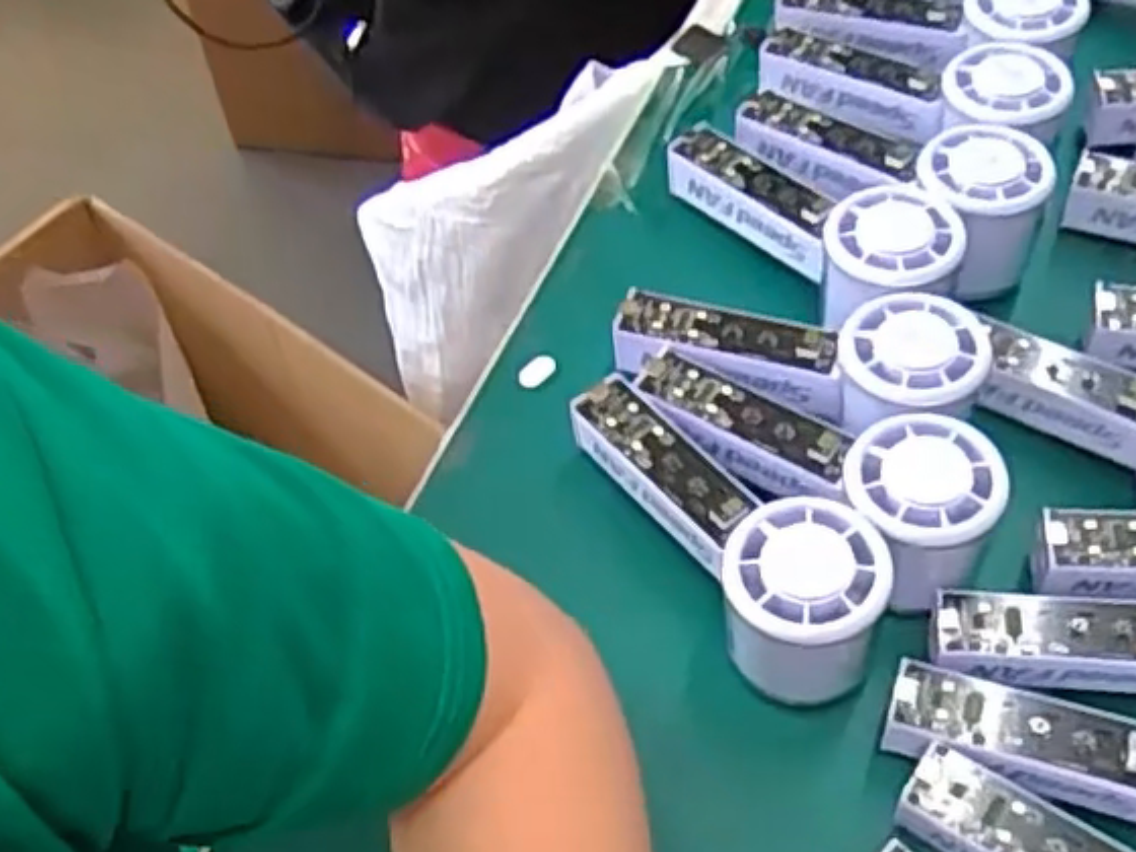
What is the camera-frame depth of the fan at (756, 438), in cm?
46.5
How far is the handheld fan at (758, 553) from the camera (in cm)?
44.9
